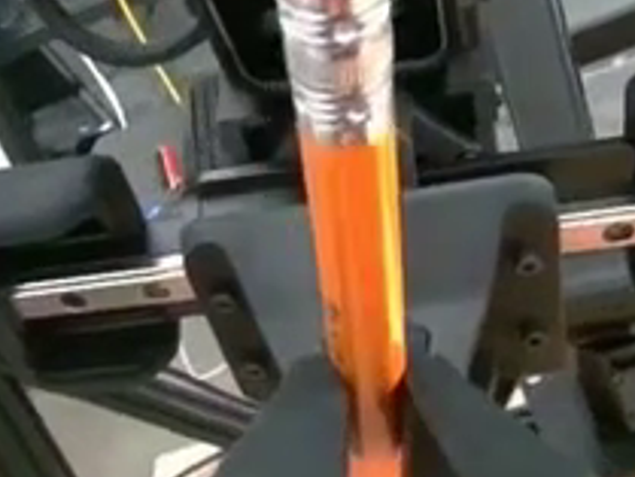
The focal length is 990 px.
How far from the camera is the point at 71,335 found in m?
0.209

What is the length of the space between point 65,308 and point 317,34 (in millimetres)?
136

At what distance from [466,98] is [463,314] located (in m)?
0.048

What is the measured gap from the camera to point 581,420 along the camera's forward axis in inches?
25.09

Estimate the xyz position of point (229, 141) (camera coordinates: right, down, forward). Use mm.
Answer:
(-18, -20, 199)

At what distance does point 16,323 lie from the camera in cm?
20.2

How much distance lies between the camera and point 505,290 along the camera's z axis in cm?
17.8

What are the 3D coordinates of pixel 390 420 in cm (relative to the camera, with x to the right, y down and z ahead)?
(0.7, 1.7, 9.3)

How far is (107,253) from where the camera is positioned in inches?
7.80

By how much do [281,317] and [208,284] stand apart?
0.016 m

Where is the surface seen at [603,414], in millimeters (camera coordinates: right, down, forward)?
(177, 110, 620)

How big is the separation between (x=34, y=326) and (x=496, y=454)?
0.145m

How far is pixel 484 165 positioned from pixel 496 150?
1.5 cm

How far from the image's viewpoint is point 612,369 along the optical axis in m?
0.595

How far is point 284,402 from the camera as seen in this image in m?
0.090

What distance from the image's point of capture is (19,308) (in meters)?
0.199

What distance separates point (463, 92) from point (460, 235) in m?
0.036

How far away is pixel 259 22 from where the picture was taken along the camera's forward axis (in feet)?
0.572
